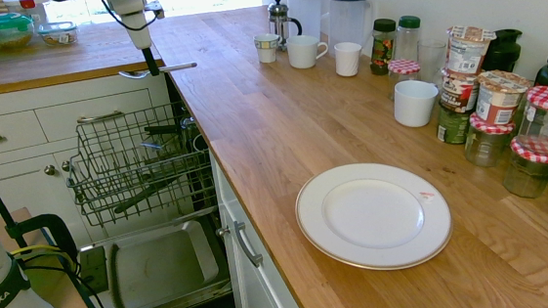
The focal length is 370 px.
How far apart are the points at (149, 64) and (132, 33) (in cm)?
13.4
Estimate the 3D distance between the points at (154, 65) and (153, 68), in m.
0.012
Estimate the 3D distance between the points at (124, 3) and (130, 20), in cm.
3.6
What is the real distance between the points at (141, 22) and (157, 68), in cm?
16.5
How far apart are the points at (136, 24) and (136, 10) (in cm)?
3.2
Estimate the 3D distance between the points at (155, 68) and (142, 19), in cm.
16.7
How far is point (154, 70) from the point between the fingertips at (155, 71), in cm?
1.3
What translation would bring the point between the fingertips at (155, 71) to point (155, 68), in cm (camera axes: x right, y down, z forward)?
0.6, -0.5, -1.5
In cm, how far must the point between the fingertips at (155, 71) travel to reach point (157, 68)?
1.7
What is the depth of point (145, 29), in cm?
84.4
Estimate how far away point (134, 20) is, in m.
0.830
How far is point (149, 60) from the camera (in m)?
0.957
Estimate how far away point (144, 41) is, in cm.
85.3
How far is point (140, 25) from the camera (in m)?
0.837
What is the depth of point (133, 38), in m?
0.842
